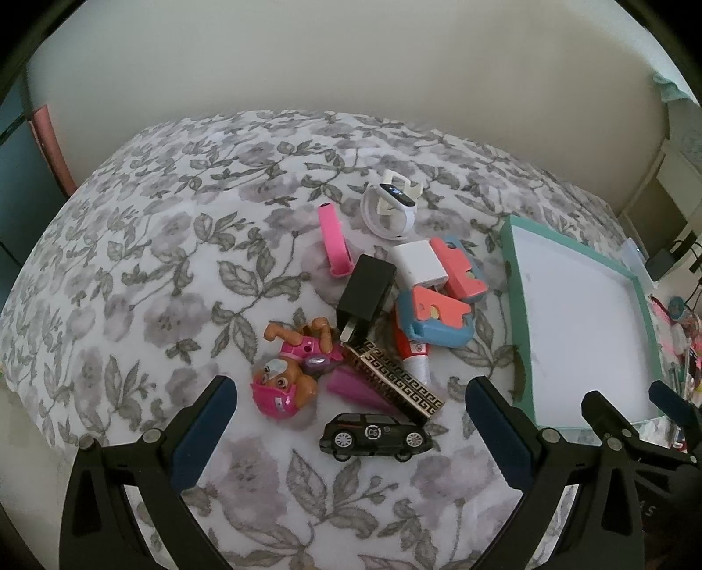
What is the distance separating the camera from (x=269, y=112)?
45.5cm

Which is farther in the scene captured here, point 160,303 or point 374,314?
point 160,303

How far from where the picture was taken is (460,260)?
0.24 m

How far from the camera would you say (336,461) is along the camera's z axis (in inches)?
6.59

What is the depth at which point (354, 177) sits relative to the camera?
0.32 metres

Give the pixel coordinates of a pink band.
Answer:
(336, 244)

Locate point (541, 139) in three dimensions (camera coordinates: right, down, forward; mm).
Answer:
(420, -354, 397)

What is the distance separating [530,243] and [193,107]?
0.79 meters

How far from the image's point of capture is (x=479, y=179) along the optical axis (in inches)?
13.62

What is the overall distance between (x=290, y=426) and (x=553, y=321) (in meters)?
0.28

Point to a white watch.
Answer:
(391,211)

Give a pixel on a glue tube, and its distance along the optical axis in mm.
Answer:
(415, 351), 195 mm

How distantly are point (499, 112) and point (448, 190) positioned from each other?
0.31 m

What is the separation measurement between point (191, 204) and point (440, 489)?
0.41m

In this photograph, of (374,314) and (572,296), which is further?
(572,296)

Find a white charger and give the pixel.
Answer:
[417,263]

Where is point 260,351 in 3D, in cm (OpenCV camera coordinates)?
(-7.2, 4.0, 20.7)

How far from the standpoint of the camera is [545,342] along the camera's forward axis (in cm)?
21.6

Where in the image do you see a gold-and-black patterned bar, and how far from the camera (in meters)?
[399,377], 0.178 meters

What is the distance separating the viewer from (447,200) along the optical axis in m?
0.31

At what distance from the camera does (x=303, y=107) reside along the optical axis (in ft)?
1.53

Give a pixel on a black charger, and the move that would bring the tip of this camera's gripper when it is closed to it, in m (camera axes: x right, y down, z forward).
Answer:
(367, 294), offset (0.013, -0.040, 0.064)

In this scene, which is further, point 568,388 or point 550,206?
point 550,206
